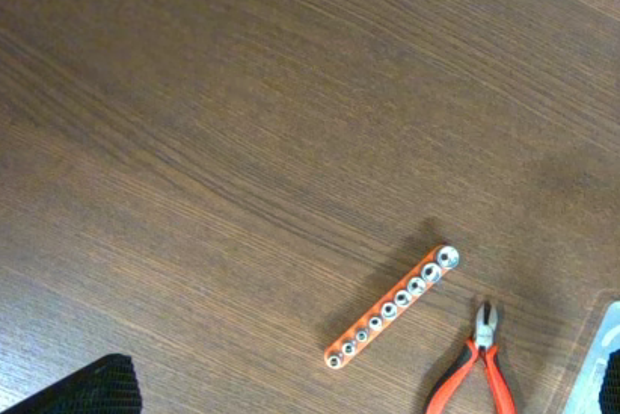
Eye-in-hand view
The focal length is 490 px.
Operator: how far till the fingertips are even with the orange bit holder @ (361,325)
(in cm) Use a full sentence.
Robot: The approach-axis offset between the TCP and the orange bit holder @ (361,325) is 20.8 cm.
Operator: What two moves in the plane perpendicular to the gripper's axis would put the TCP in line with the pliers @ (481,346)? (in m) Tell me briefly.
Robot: It's 0.079 m right and 0.178 m down.
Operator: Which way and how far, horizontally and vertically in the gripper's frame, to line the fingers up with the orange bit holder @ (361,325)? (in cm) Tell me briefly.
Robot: Move 0.9 cm left and 16.1 cm down.
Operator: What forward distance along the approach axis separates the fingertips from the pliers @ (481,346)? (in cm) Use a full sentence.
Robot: To be level with the pliers @ (481,346), the gripper must still advance 20.6 cm.
